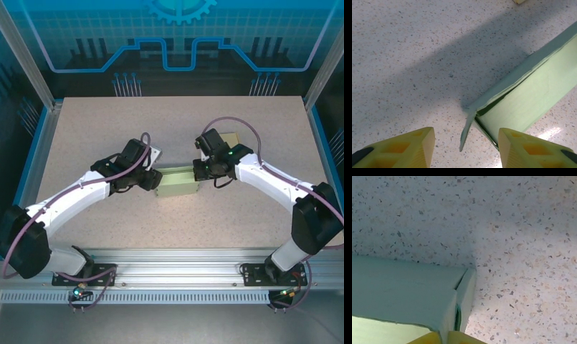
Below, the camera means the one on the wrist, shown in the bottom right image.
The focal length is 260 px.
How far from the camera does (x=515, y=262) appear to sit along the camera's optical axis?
20.5 centimetres

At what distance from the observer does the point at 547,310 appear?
20.3cm

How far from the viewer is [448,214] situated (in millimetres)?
211

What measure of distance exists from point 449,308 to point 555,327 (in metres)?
0.134

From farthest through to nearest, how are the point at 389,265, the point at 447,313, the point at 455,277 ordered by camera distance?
the point at 389,265, the point at 455,277, the point at 447,313

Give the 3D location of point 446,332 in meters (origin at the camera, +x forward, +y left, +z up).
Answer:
(0.087, 0.006, -0.024)

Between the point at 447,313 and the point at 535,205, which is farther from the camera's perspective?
the point at 535,205

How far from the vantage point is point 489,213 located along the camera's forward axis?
20.6 centimetres

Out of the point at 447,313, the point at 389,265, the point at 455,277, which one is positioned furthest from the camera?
the point at 389,265

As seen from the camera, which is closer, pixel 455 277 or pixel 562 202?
pixel 455 277

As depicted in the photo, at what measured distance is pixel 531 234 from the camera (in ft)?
0.664

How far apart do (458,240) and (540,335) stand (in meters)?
0.097

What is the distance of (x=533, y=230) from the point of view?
0.202 m

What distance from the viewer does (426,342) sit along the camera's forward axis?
81mm

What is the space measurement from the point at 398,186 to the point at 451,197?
0.048 metres

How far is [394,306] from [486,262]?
0.122 metres

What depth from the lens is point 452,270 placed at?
0.633 feet

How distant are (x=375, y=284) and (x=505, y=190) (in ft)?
0.440

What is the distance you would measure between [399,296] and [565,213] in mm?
148

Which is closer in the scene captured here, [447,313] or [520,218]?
[447,313]

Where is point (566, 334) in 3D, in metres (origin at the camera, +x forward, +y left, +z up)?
(0.202, -0.076, -0.056)

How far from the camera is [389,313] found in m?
0.089

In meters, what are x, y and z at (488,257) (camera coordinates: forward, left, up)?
(0.207, -0.019, 0.002)
